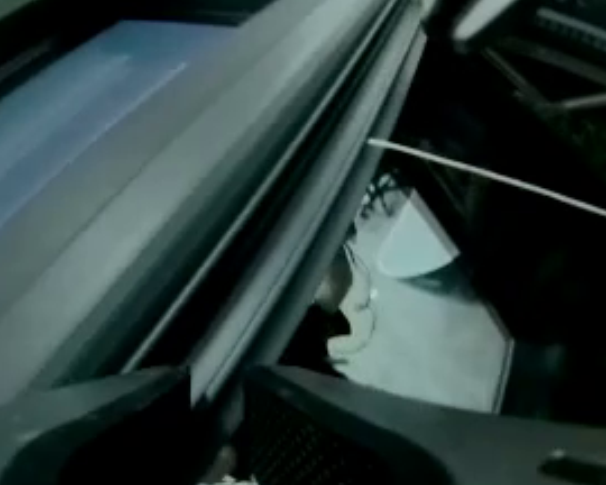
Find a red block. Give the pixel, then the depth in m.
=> The camera can't see the red block from here.
Would you say the thin rail seen at column 315, row 126 or the surface at column 283, row 234 is farther from the camera? Use a full sentence.
=> For the thin rail seen at column 315, row 126 versus the surface at column 283, row 234, the deeper object is the thin rail seen at column 315, row 126.
